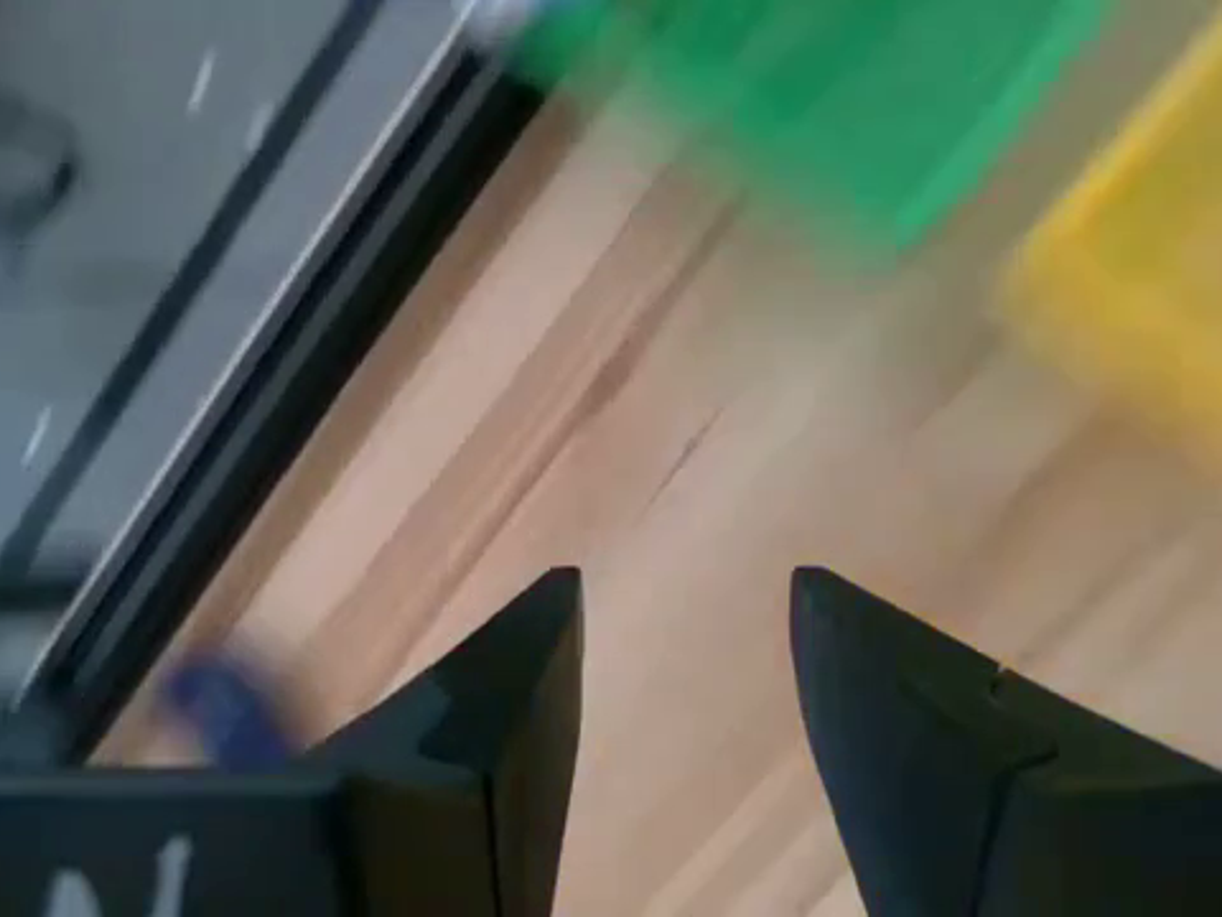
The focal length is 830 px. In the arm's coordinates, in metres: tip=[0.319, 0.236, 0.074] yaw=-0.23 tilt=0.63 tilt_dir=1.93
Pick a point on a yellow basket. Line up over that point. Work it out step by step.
Yellow basket: pixel (1218, 271)
Where the gripper would land: (802, 607)
Offset right in the image ≈ 0.084 m
Offset up in the image ≈ 0.065 m
Image right, in the arm's axes = (cos(yaw), sin(yaw)) = (cos(-0.23), sin(-0.23)) = (0.974, -0.228)
Image up, in the arm's axes = (-sin(yaw), cos(yaw)) = (0.228, 0.974)
Move = offset right × image right + offset up × image up = 0.084 × (0.974, -0.228) + 0.065 × (0.228, 0.974) = (0.097, 0.044) m
New position = tip + move = (0.319, 0.236) + (0.097, 0.044) = (0.416, 0.280) m
Length of the move = √(0.097² + 0.044²) = 0.107 m
Lined up to begin with (within 0.02 m)? 0.107 ≥ 0.02, so no
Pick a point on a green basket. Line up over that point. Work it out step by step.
Green basket: pixel (869, 98)
Where the gripper would land: (802, 607)
Offset right in the image ≈ 0.022 m
Offset up in the image ≈ 0.114 m
Image right, in the arm's axes = (cos(yaw), sin(yaw)) = (cos(-0.23), sin(-0.23)) = (0.974, -0.228)
Image up, in the arm's axes = (-sin(yaw), cos(yaw)) = (0.228, 0.974)
Move = offset right × image right + offset up × image up = 0.022 × (0.974, -0.228) + 0.114 × (0.228, 0.974) = (0.047, 0.106) m
New position = tip + move = (0.319, 0.236) + (0.047, 0.106) = (0.366, 0.342) m
Length of the move = √(0.047² + 0.106²) = 0.116 m
Lined up to begin with (within 0.02 m)? 0.116 ≥ 0.02, so no
